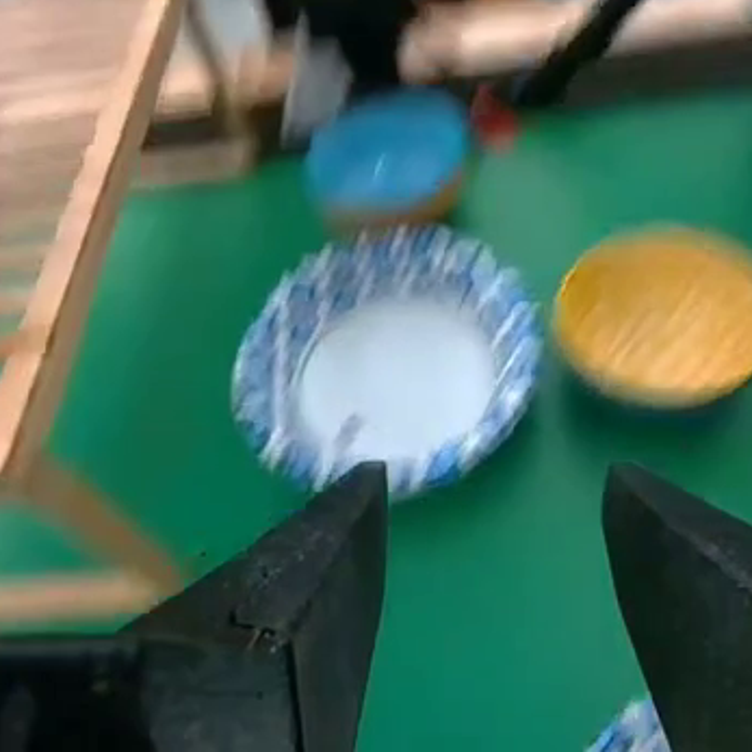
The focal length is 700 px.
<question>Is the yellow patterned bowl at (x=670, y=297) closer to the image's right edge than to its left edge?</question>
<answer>yes</answer>
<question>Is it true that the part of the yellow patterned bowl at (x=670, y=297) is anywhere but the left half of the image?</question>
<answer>yes</answer>
